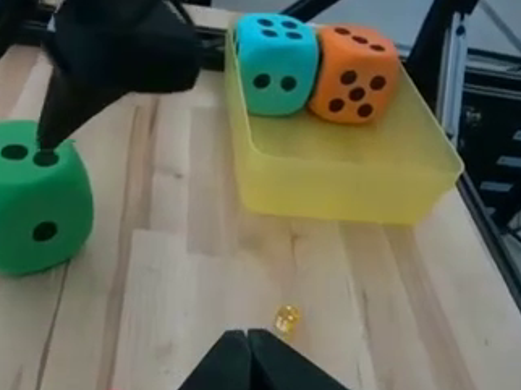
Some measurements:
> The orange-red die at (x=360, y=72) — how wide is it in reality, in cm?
8.6 centimetres
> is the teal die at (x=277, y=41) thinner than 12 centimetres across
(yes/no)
yes
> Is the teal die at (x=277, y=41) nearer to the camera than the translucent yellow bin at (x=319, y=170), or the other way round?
the translucent yellow bin
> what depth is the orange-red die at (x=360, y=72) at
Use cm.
53.0 centimetres
